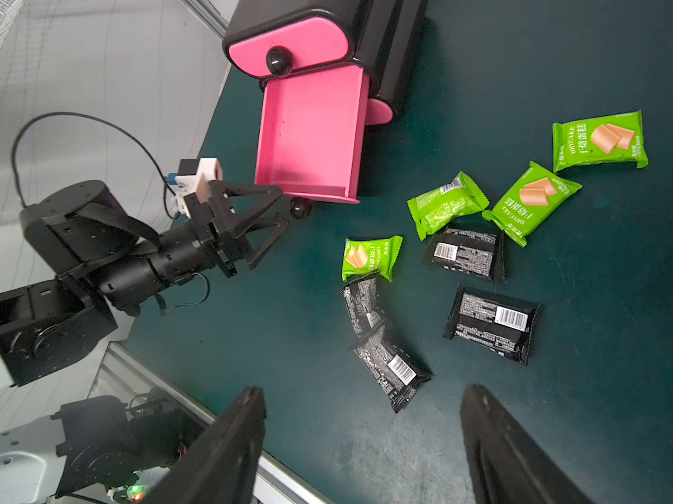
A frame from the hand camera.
To center on the black packet @ <493, 318>, the arm must translate right.
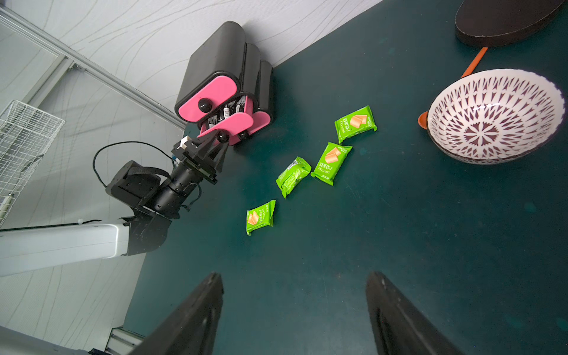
To center on the patterned white bowl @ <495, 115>, the arm must translate right.
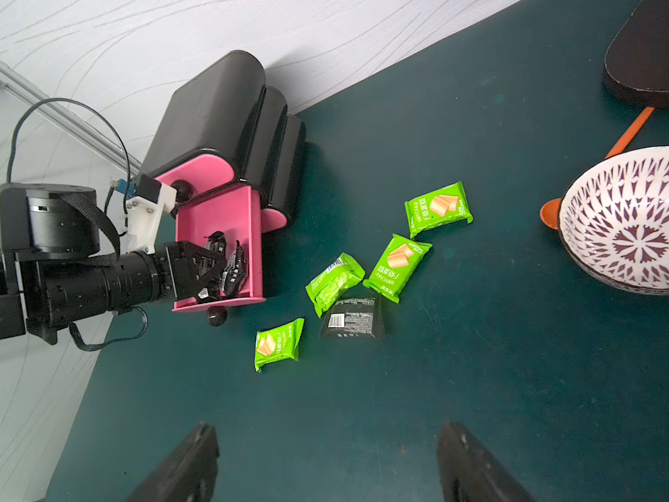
To center on the patterned white bowl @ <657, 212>, the arm must translate right.
